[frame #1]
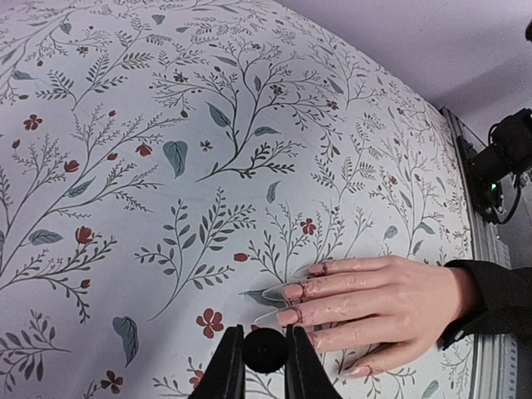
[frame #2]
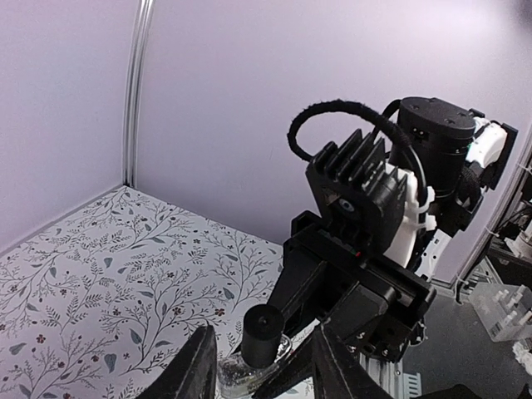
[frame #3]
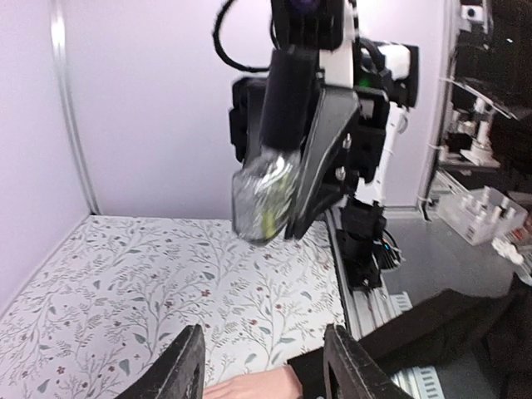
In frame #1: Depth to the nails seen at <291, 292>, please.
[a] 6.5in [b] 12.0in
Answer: a
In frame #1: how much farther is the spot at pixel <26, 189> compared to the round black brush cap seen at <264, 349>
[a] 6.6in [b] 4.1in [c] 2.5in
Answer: c
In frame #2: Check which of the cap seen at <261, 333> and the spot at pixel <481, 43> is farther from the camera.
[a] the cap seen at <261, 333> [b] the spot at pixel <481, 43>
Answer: b
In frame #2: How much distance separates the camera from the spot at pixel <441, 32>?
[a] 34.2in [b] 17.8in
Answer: b
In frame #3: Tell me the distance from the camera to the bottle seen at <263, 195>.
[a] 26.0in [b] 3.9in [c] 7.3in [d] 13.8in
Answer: b
